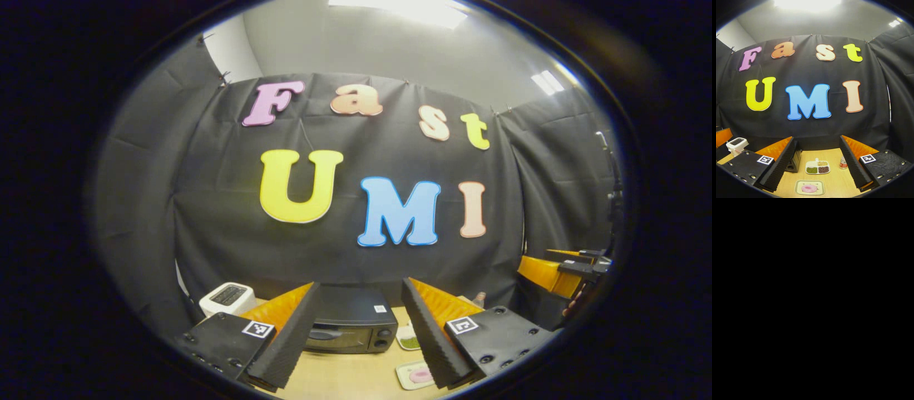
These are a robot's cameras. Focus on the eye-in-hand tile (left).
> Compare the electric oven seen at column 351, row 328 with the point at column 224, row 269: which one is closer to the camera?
electric oven seen at column 351, row 328
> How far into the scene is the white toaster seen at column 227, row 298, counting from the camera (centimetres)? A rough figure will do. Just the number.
38
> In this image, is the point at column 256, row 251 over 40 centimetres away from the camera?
Yes
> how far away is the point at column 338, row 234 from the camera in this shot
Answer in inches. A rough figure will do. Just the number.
27
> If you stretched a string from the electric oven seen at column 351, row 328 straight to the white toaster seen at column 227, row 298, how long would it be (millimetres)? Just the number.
408
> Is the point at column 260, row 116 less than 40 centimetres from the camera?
No
